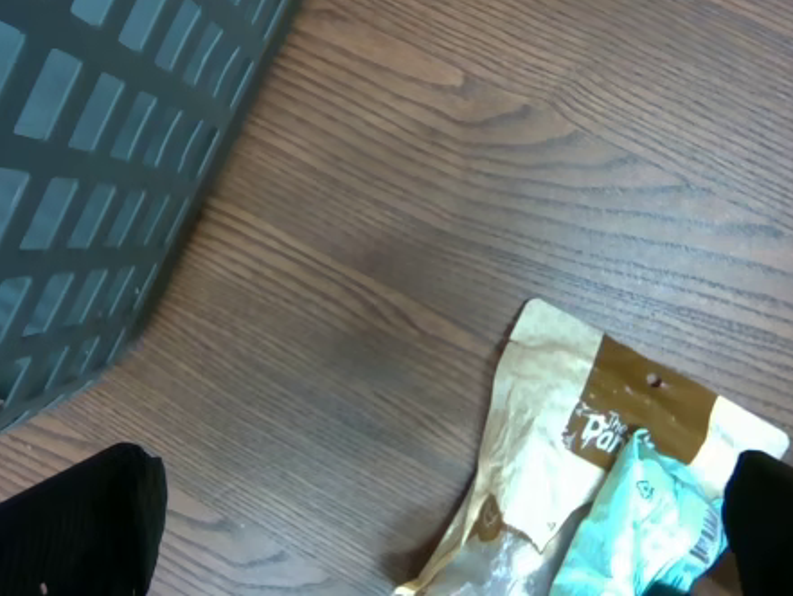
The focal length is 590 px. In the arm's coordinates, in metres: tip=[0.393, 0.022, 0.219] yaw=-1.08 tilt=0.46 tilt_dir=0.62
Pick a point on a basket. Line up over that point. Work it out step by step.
Basket: pixel (18, 162)
Where the gripper would land: (460, 336)
Error right in the picture: about -0.124 m
Error up in the picture: about 0.065 m
Picture right, in the arm's axes = (cos(yaw), sin(yaw)) = (cos(-1.08), sin(-1.08)) = (0.471, -0.882)
Picture up, in the arm's axes = (-sin(yaw), cos(yaw)) = (0.882, 0.471)
Move = error right * picture right + error up * picture up = -0.124 * (0.471, -0.882) + 0.065 * (0.882, 0.471) = (-0.001, 0.140) m
Goal = tip + move = (0.393, 0.022) + (-0.001, 0.140) = (0.392, 0.162) m
Distance to move = sqrt((-0.001)^2 + 0.140^2) = 0.140 m
Lined up already (within 0.02 m)? 0.140 >= 0.02, so no
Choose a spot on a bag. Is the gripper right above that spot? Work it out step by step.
Bag: pixel (549, 434)
Where the gripper would land: (460, 336)
Error right in the picture: about 0.048 m
Error up in the picture: about -0.052 m
Picture right, in the arm's axes = (cos(yaw), sin(yaw)) = (cos(-1.08), sin(-1.08)) = (0.471, -0.882)
Picture up, in the arm's axes = (-sin(yaw), cos(yaw)) = (0.882, 0.471)
Move = error right * picture right + error up * picture up = 0.048 * (0.471, -0.882) + (-0.052) * (0.882, 0.471) = (-0.023, -0.067) m
Goal = tip + move = (0.393, 0.022) + (-0.023, -0.067) = (0.370, -0.045) m
Distance to move = sqrt((-0.023)^2 + (-0.067)^2) = 0.071 m
Lined up (within 0.02 m)? 0.071 >= 0.02, so no
